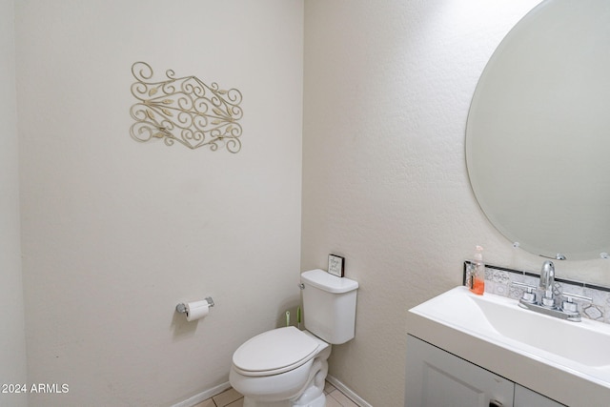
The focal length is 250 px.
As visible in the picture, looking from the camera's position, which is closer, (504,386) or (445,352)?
(504,386)

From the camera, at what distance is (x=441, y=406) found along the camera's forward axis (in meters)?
0.77

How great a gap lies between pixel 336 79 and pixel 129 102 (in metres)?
1.21

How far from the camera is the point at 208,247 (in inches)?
62.8

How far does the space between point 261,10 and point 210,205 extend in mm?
1359

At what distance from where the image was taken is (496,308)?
0.92 m

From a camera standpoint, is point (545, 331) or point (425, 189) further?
point (425, 189)

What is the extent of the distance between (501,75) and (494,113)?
0.14m

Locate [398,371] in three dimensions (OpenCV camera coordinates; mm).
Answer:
(497, 889, 1337)

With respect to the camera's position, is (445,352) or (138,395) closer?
(445,352)

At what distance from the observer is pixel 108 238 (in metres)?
1.29

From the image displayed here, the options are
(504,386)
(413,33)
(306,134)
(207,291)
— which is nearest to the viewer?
(504,386)

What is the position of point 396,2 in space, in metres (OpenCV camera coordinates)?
(0.48, -1.05, 1.32)

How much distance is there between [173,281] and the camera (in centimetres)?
148

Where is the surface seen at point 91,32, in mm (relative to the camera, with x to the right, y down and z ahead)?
(-1019, -813, 1202)

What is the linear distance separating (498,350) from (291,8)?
2.24m

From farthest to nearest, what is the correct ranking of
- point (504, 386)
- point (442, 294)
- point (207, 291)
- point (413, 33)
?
point (207, 291) > point (413, 33) > point (442, 294) > point (504, 386)

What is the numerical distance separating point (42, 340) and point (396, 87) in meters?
2.10

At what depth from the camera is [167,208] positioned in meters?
1.45

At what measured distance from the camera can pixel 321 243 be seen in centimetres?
183

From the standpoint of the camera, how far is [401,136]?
132 centimetres

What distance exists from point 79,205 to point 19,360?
2.23ft

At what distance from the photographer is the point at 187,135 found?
1.47 metres
